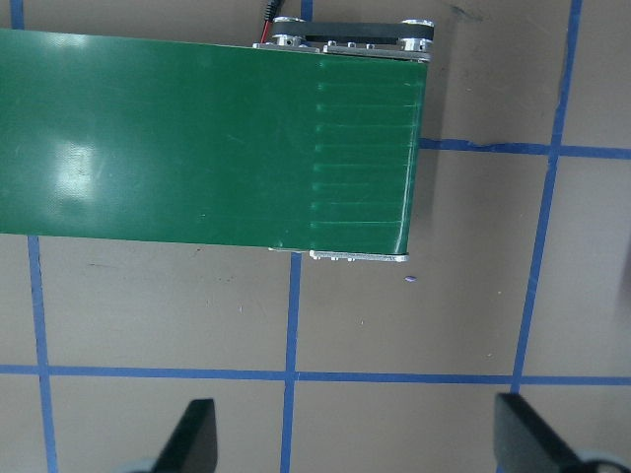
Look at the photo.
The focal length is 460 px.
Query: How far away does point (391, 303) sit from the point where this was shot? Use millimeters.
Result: 454
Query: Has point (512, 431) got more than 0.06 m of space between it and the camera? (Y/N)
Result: Y.
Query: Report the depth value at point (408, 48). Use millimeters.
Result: 336
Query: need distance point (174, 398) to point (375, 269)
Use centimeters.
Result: 24.3
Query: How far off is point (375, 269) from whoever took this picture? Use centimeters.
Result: 44.5
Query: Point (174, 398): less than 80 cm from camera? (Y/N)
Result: Y.
